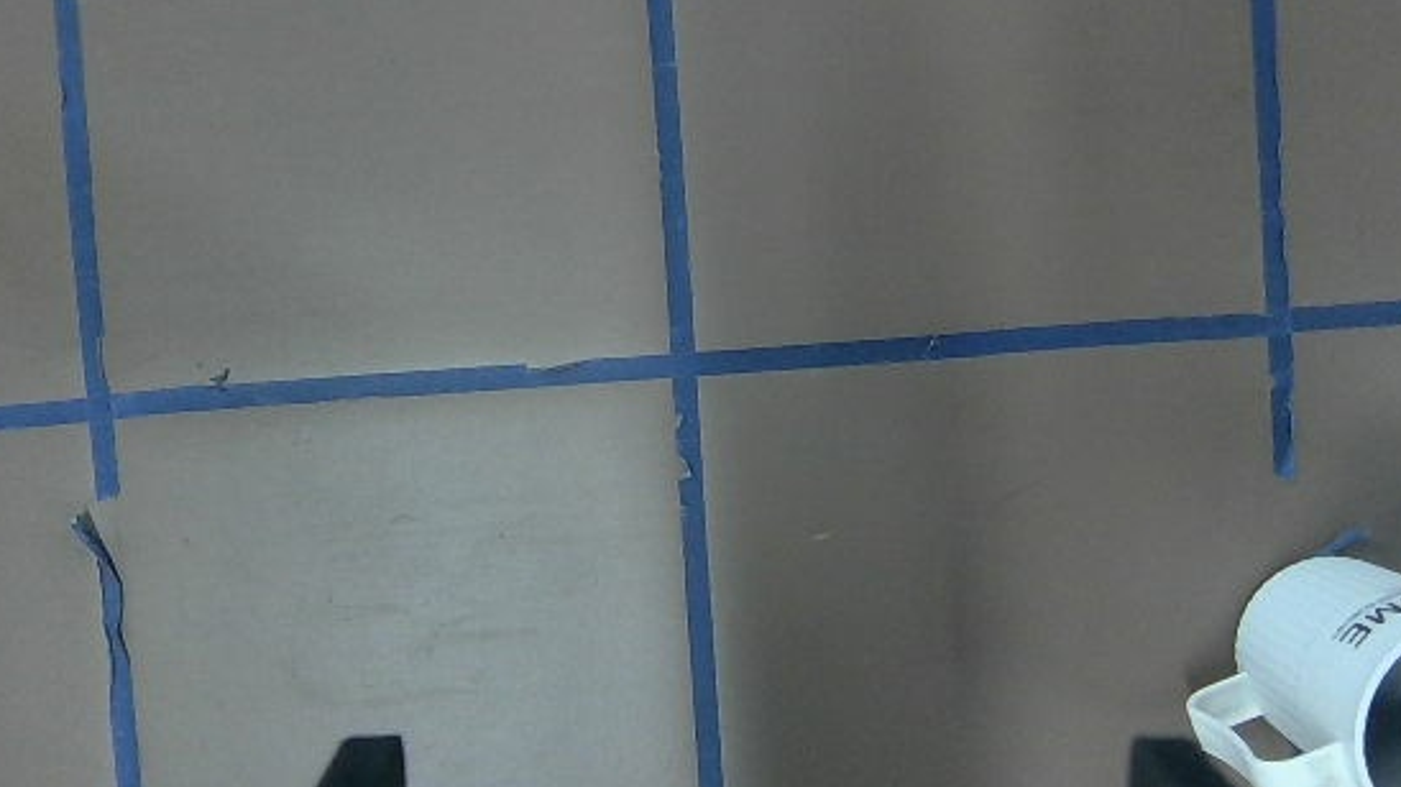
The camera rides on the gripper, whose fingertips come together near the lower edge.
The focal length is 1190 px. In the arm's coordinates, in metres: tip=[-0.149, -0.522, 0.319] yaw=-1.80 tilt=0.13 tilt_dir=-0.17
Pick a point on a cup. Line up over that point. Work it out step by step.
Cup: pixel (1356, 655)
Where the gripper would land: (711, 495)
Offset right in the image ≈ 0.216 m
Offset up in the image ≈ -0.050 m
Image right, in the arm's axes = (cos(yaw), sin(yaw)) = (cos(-1.80), sin(-1.80)) = (-0.227, -0.974)
Image up, in the arm's axes = (-sin(yaw), cos(yaw)) = (0.974, -0.227)
Move = offset right × image right + offset up × image up = 0.216 × (-0.227, -0.974) + (-0.050) × (0.974, -0.227) = (-0.098, -0.199) m
Target = tip + move = (-0.149, -0.522) + (-0.098, -0.199) = (-0.247, -0.721) m
Distance to move = √((-0.098)² + (-0.199)²) = 0.222 m
Lined up already (within 0.02 m)? 0.222 ≥ 0.02, so no
